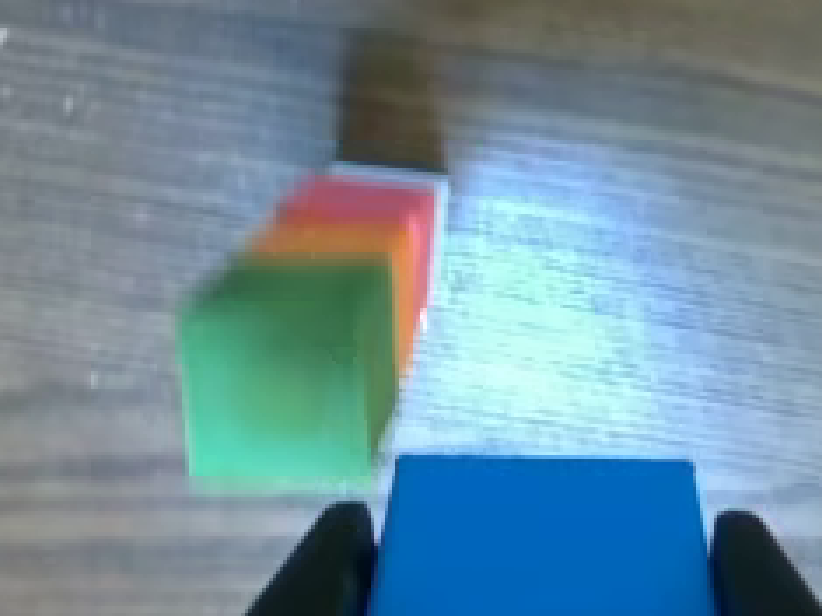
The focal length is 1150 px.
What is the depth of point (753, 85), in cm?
24.7
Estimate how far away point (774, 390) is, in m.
0.262
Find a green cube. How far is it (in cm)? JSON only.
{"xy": [285, 327], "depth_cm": 15.5}
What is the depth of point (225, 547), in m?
0.275
